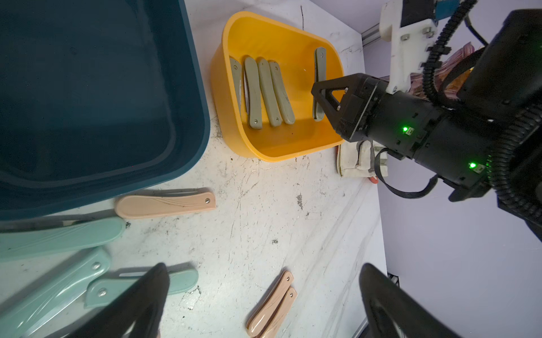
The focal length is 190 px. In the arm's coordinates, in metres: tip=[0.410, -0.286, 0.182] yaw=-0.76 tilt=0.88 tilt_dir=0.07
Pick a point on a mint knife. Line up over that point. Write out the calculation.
Mint knife: at (58, 238)
Spot straight below the gripper: (179, 230)
Gap right in the picture ≈ -0.094 m
Gap up in the picture ≈ 0.005 m, after correcting for the viewing angle (in raw pixels, the point is below the landing spot)
Picture right, in the arm's axes = (cos(yaw), sin(yaw)) = (cos(-0.76), sin(-0.76)) = (0.725, -0.689)
Picture up, in the arm's axes = (-sin(yaw), cos(yaw)) = (0.689, 0.725)
Move = gap right × picture right + gap up × picture up = -0.094 × (0.725, -0.689) + 0.005 × (0.689, 0.725) = (-0.065, 0.068) m
New position = tip + move = (0.410, -0.286) + (-0.065, 0.068) = (0.345, -0.218) m
Length of the move = √((-0.065)² + 0.068²) = 0.094 m
Already lined up (within 0.02 m)? 0.094 ≥ 0.02, so no
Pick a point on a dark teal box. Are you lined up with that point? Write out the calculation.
Dark teal box: at (187, 88)
Spot straight below the gripper: (179, 230)
Gap right in the picture ≈ -0.014 m, after correcting for the viewing angle (in raw pixels, the point is right of the landing spot)
Gap up in the picture ≈ 0.135 m
Picture right, in the arm's axes = (cos(yaw), sin(yaw)) = (cos(-0.76), sin(-0.76)) = (0.725, -0.689)
Picture up, in the arm's axes = (-sin(yaw), cos(yaw)) = (0.689, 0.725)
Move = gap right × picture right + gap up × picture up = -0.014 × (0.725, -0.689) + 0.135 × (0.689, 0.725) = (0.083, 0.108) m
New position = tip + move = (0.410, -0.286) + (0.083, 0.108) = (0.493, -0.178) m
Length of the move = √(0.083² + 0.108²) = 0.136 m
Lined up (within 0.02 m)? 0.136 ≥ 0.02, so no
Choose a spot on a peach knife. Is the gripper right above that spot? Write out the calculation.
Peach knife: at (164, 204)
Spot straight below the gripper: (179, 230)
Gap right in the picture ≈ -0.018 m
Gap up in the picture ≈ 0.028 m
Picture right, in the arm's axes = (cos(yaw), sin(yaw)) = (cos(-0.76), sin(-0.76)) = (0.725, -0.689)
Picture up, in the arm's axes = (-sin(yaw), cos(yaw)) = (0.689, 0.725)
Move = gap right × picture right + gap up × picture up = -0.018 × (0.725, -0.689) + 0.028 × (0.689, 0.725) = (0.006, 0.033) m
New position = tip + move = (0.410, -0.286) + (0.006, 0.033) = (0.416, -0.253) m
Length of the move = √(0.006² + 0.033²) = 0.034 m
Lined up (within 0.02 m)? 0.034 ≥ 0.02, so no
